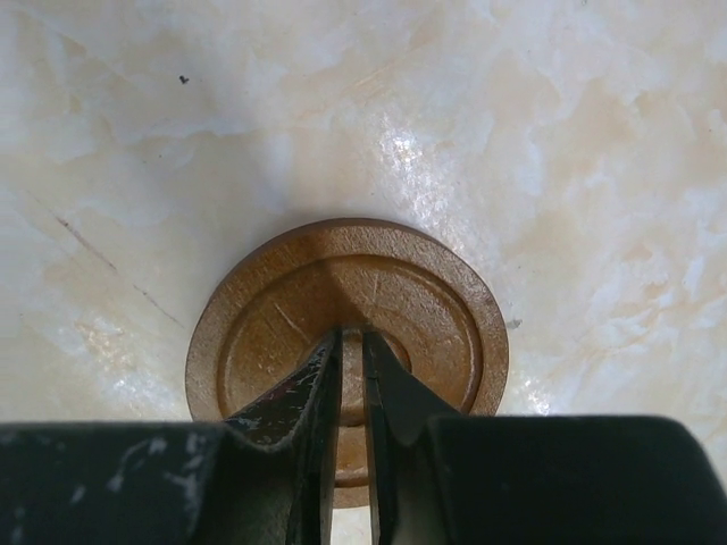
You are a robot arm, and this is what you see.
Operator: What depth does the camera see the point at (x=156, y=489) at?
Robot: 3 cm.
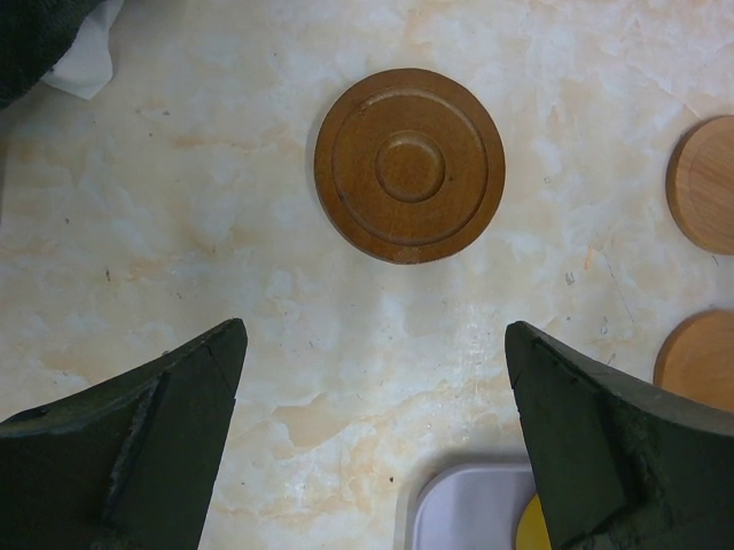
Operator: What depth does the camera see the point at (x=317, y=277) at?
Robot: 25 cm.
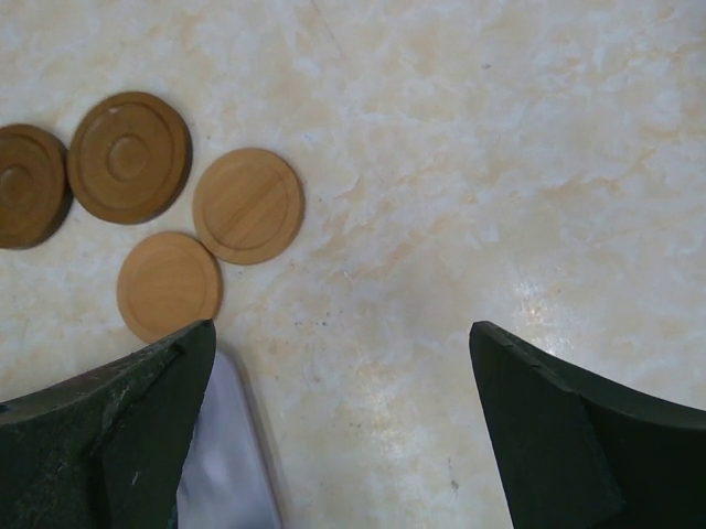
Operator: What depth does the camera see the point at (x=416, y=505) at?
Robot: 29 cm.
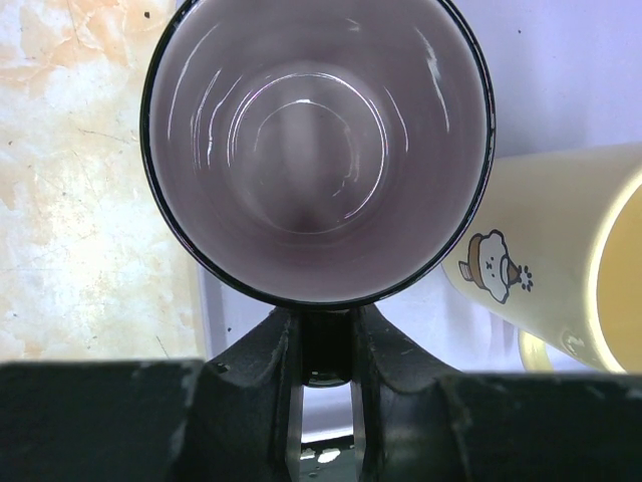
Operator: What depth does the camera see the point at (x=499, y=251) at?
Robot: 14 cm.
